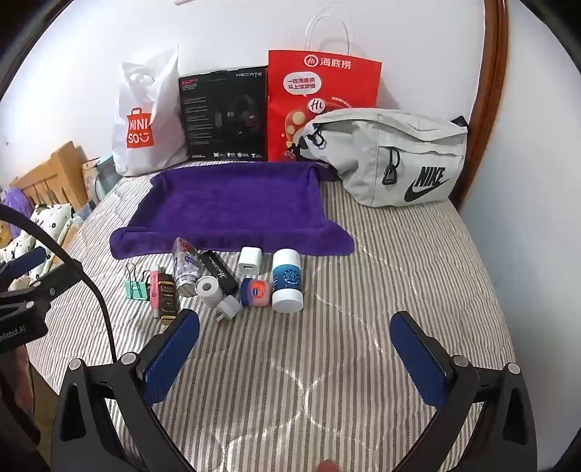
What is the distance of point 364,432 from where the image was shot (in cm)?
16.4

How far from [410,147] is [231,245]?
352 millimetres

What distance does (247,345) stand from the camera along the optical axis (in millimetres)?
230

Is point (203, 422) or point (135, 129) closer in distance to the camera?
point (203, 422)

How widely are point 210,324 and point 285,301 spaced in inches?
3.80

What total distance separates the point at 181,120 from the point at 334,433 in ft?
2.131

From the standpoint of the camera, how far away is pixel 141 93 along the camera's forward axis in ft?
1.111

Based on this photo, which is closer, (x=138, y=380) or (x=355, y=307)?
(x=138, y=380)

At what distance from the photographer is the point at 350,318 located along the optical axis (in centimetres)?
25.8

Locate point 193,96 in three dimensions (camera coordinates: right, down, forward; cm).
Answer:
(-23.2, -34.5, 38.8)

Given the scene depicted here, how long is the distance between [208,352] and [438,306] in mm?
312

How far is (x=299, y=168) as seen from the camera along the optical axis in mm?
439

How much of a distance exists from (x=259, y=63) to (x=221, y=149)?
0.234 m

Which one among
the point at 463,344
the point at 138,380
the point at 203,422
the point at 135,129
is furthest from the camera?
the point at 135,129

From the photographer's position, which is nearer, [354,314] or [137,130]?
[354,314]

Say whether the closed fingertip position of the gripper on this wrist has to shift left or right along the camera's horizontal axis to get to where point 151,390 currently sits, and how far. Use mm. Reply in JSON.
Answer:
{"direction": "left", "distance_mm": 52}

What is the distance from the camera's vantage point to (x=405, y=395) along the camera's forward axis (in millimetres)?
188

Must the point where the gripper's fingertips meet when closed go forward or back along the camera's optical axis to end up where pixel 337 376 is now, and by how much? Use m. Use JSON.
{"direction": "forward", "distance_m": 0.080}

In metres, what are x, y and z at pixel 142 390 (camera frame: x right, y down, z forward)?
(-0.053, 0.050, 0.052)

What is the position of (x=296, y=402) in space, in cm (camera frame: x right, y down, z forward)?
(0.1, 15.9, 19.0)

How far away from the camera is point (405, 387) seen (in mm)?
195

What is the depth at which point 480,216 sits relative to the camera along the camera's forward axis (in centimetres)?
48.6

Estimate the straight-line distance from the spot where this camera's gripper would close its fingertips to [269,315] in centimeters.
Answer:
14.1

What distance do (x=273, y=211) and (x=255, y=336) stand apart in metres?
0.215

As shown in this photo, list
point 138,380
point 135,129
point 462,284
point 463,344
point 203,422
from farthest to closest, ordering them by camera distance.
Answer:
point 135,129
point 462,284
point 463,344
point 203,422
point 138,380

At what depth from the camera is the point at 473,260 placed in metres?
0.328

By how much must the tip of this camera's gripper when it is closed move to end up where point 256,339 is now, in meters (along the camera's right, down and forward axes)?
(-0.045, 0.068, 0.106)
